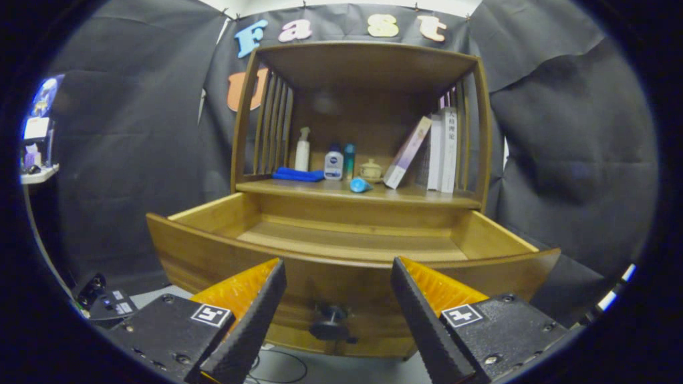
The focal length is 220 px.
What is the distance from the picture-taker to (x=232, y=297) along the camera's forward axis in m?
0.090

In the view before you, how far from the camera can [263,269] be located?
5.04 inches

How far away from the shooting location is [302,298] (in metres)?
0.170

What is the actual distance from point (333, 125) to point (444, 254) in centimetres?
57.8

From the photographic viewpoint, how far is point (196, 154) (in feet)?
3.195

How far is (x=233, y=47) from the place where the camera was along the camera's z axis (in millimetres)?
968

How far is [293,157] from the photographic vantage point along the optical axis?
735mm

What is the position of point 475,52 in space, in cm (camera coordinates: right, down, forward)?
(85.9, -99.1, 85.9)

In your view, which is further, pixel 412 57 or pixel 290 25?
pixel 290 25

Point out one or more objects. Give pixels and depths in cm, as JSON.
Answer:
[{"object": "dark blue label", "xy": [333, 165], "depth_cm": 67.6}, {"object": "white spray bottle", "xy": [303, 151], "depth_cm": 68.7}, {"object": "small pale lidded jar", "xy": [370, 169], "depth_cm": 64.0}]

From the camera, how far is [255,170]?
0.525 meters

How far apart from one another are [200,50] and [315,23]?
2.655ft

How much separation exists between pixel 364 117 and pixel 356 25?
1.028 m

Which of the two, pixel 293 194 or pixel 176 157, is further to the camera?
pixel 176 157

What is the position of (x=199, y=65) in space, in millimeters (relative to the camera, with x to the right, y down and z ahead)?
(-837, -821, 814)

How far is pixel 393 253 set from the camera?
0.397 m

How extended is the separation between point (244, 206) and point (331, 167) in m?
0.328

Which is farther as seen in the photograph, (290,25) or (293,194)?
(290,25)
